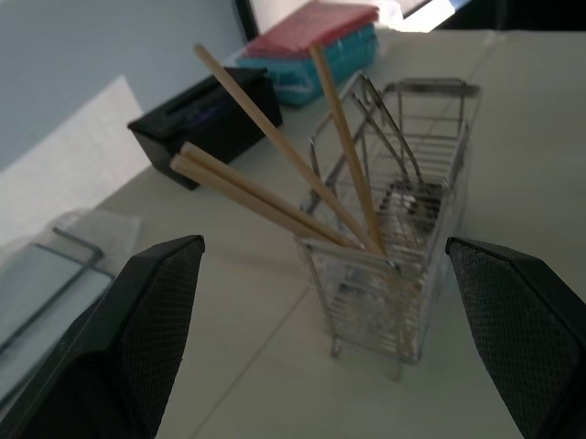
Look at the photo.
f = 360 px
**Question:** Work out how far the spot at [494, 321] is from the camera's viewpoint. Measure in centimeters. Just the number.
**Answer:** 8.1

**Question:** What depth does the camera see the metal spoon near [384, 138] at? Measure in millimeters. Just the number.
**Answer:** 294

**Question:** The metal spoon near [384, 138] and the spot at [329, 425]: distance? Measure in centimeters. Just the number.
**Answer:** 22.7

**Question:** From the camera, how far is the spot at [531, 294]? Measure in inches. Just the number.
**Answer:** 2.7

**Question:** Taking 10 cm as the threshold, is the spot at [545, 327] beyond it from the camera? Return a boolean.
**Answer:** false

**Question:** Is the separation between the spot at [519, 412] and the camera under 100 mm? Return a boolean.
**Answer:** true

